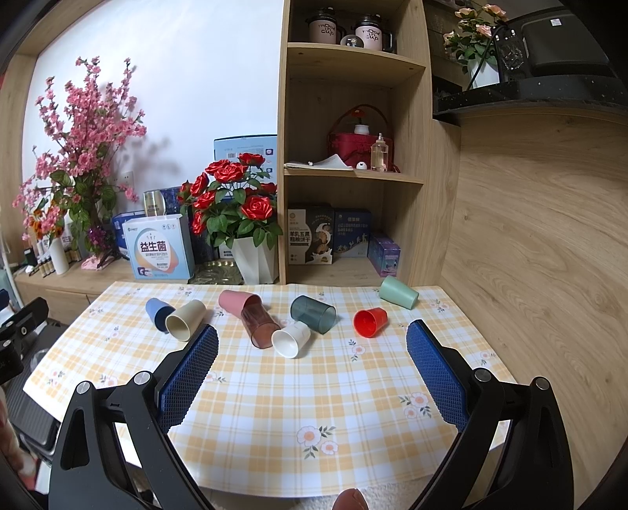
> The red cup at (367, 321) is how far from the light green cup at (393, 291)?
14.5 cm
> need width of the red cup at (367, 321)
8.5 cm
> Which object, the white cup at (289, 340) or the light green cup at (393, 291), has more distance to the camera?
the light green cup
